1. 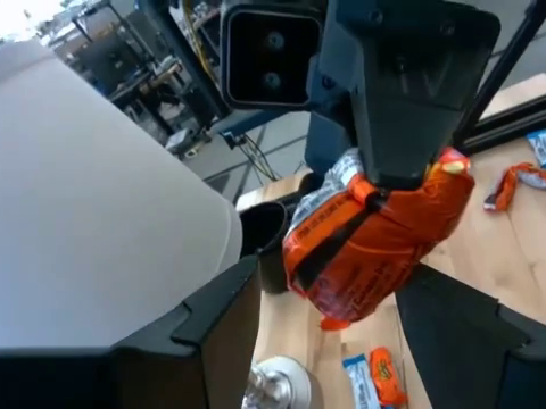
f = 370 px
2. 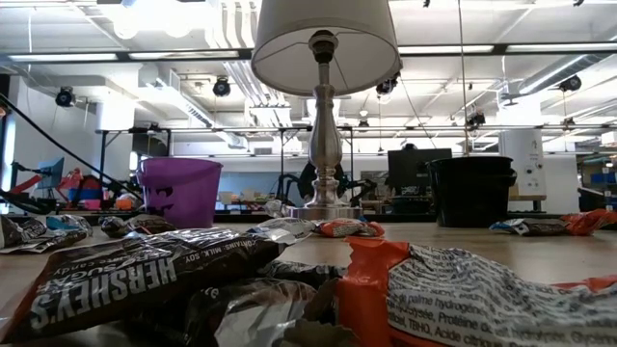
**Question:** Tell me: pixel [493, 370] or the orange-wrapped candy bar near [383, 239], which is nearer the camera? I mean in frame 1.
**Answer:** Pixel [493, 370].

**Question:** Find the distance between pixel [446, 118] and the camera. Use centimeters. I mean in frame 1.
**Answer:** 10.1 cm.

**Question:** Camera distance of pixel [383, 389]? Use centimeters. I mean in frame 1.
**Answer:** 42.3 cm.

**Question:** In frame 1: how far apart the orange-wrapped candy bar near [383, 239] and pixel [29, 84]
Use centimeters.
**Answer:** 24.6 cm.

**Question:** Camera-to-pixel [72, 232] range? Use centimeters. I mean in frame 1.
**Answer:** 23.9 cm.

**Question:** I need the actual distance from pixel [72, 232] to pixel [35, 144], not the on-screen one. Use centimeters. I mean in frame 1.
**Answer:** 5.8 cm.

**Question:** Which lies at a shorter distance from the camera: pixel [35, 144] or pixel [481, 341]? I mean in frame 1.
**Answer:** Pixel [481, 341].

